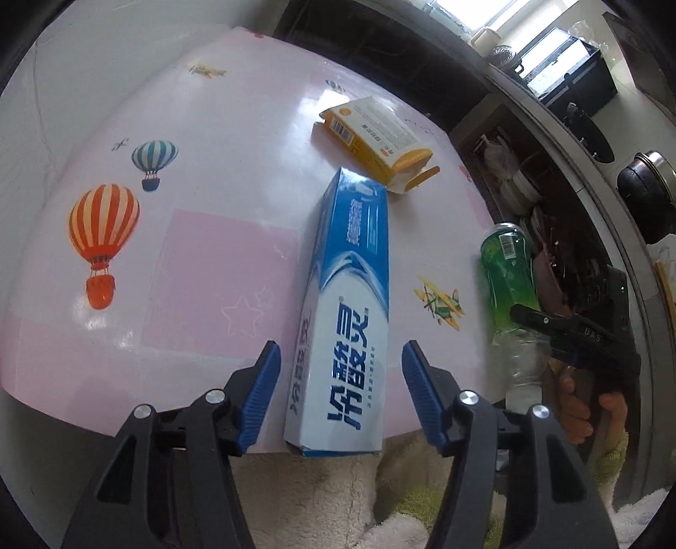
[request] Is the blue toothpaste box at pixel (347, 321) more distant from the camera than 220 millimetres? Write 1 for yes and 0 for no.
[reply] 0
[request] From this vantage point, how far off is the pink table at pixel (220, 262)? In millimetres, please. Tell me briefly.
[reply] Depth: 151 millimetres.
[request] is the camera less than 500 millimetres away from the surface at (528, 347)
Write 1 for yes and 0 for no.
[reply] 1
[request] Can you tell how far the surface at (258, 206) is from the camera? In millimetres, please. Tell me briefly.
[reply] It's 183 millimetres away.
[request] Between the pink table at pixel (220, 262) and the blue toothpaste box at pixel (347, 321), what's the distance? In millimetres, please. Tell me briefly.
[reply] Estimated: 87 millimetres.
